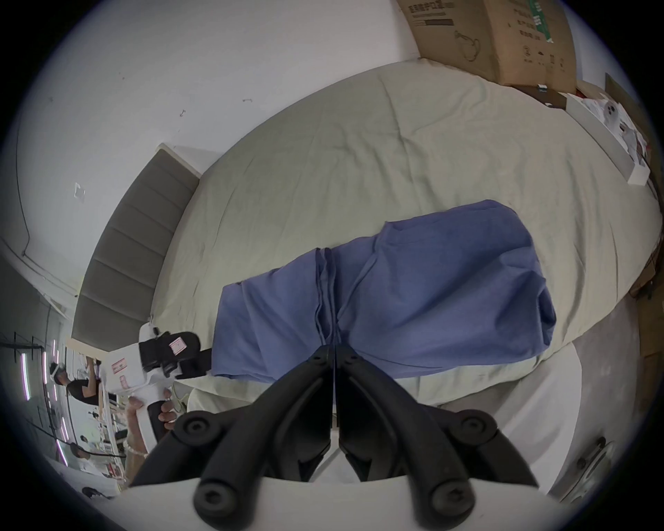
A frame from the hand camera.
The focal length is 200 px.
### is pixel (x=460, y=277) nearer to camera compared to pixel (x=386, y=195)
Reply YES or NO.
YES

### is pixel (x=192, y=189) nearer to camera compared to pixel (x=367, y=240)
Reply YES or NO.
NO

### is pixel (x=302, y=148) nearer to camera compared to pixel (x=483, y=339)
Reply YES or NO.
NO

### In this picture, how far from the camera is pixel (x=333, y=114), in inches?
Roughly 18.8 in

